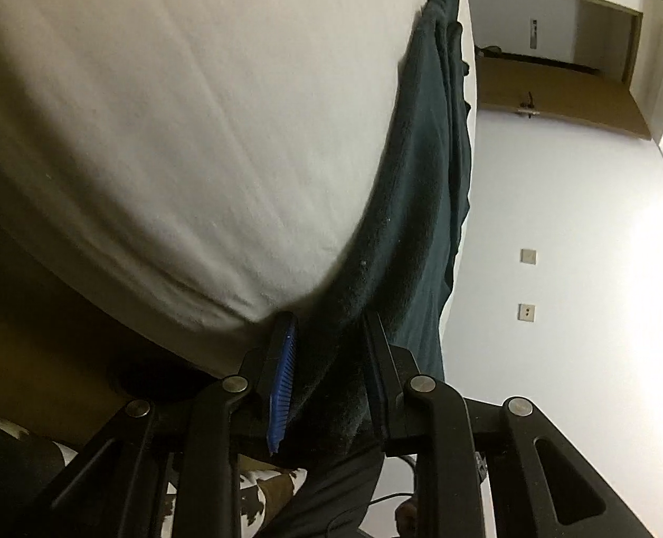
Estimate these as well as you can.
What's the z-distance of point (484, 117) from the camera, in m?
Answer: 2.392 m
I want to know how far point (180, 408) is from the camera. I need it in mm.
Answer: 75 mm
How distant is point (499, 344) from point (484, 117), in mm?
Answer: 1942 mm
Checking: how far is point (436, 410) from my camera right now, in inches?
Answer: 2.7 in
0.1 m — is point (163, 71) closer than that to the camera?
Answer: Yes
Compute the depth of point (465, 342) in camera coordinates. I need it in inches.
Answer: 62.6 in
